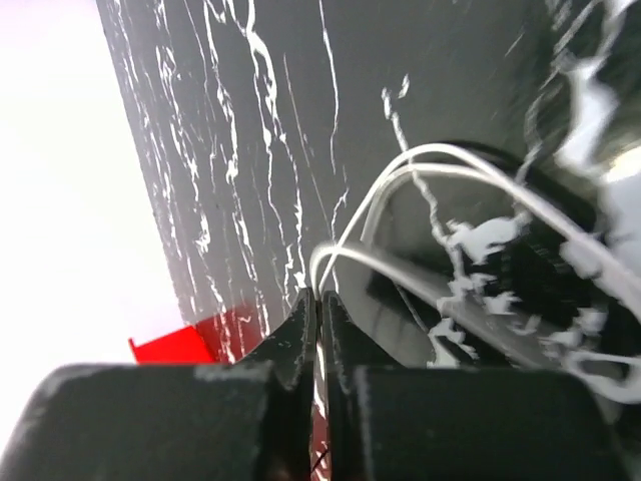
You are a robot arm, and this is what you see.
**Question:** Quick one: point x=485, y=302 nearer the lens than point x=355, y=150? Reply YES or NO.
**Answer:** YES.

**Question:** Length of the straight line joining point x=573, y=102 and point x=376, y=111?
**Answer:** 0.054m.

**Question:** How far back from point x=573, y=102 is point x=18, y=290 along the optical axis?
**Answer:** 0.454m.

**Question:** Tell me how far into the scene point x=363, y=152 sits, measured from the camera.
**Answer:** 0.124m.

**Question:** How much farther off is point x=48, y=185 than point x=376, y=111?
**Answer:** 0.392m.

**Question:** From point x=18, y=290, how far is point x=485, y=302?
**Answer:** 0.623m.

